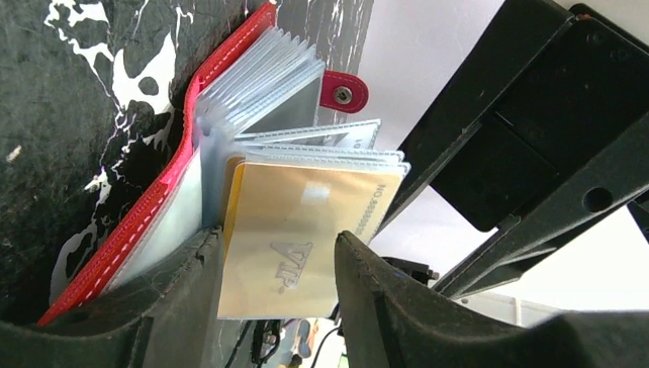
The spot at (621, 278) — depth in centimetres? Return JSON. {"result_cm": 70.1}
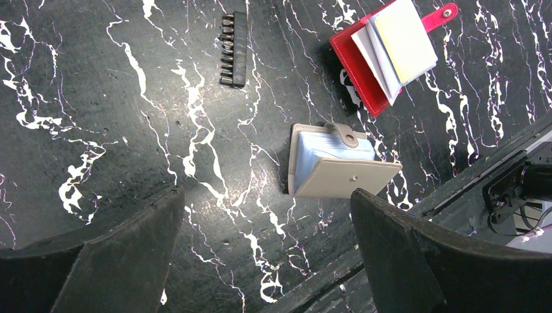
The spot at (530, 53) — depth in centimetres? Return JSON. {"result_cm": 49.3}
